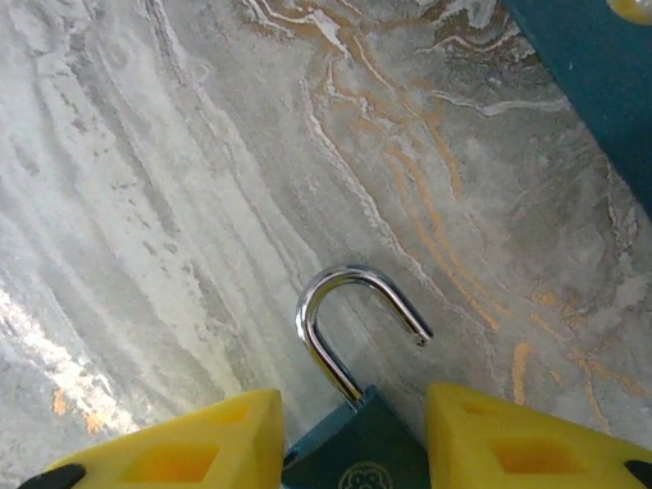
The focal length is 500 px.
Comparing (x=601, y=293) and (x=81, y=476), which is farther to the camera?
(x=601, y=293)

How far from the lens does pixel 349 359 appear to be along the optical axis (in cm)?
10.2

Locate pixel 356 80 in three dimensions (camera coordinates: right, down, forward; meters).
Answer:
(0.006, -0.034, 0.102)

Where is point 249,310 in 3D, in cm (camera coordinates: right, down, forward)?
(-1.5, 1.3, 10.1)

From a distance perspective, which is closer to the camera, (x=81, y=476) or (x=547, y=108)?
(x=81, y=476)

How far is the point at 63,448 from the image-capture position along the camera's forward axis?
10.0 centimetres

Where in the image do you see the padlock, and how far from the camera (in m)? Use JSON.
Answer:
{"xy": [366, 479], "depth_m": 0.095}

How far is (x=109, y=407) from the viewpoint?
0.330ft

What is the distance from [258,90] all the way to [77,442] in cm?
7.8

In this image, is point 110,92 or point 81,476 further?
point 110,92

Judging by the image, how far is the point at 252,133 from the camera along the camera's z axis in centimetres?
10.1

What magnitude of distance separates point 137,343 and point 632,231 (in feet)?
0.35

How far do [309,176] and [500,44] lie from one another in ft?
0.16

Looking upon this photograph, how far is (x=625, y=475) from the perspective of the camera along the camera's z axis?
0.197 ft

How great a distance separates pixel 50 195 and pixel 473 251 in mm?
85

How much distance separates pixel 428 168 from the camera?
0.10 meters

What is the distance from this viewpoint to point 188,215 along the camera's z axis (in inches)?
3.96

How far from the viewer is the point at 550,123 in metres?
0.10
